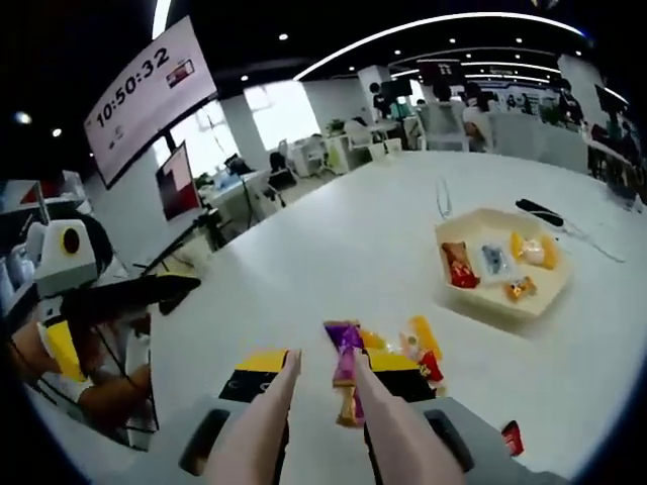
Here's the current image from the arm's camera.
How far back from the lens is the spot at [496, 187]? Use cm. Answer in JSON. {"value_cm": 33.4}
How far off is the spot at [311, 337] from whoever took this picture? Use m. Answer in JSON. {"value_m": 0.236}
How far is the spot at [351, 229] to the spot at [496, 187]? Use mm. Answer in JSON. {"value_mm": 335}
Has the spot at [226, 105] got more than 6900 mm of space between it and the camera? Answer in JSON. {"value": false}
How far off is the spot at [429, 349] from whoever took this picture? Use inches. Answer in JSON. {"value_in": 6.7}
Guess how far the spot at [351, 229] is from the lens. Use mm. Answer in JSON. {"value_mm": 401}
